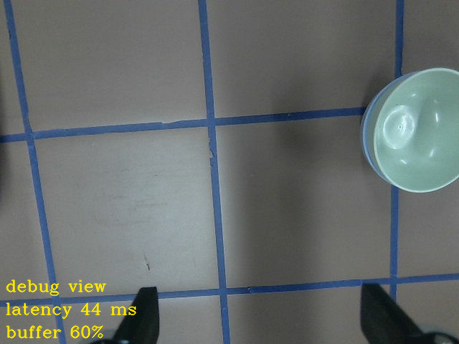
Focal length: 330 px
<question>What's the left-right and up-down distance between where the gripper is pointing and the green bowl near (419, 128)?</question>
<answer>Right by 22.7 centimetres, up by 8.4 centimetres.</answer>
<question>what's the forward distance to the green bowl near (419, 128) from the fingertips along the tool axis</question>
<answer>27.9 centimetres.</answer>
